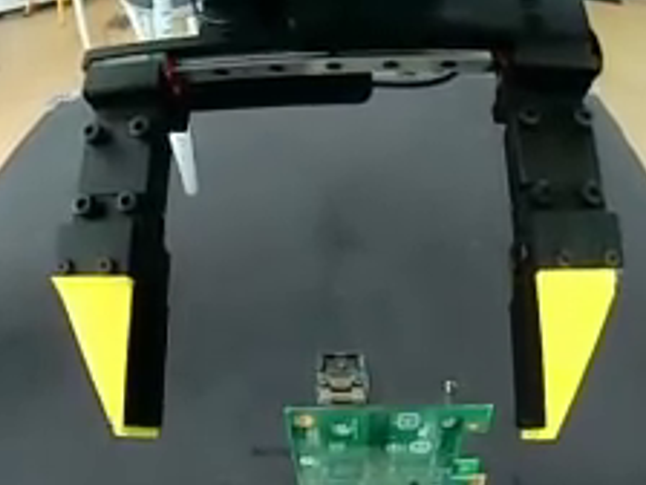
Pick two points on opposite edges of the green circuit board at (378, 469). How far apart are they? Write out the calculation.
Physical span ≈ 6.5 cm
Edge pixels: (295, 469), (480, 469)
Span in pixels = 480 - 295 = 185 px
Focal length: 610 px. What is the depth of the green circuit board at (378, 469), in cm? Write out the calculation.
Distance = focal length × physical span / span in pixels = 610 × 6.5 / 185 = 21.4 cm
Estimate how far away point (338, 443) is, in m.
0.195
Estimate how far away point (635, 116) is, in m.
2.123
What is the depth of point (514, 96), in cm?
13.9
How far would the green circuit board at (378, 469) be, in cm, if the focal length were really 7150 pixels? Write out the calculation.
Distance = focal length × physical span / span in pixels = 7150 × 6.5 / 185 = 251.2 cm
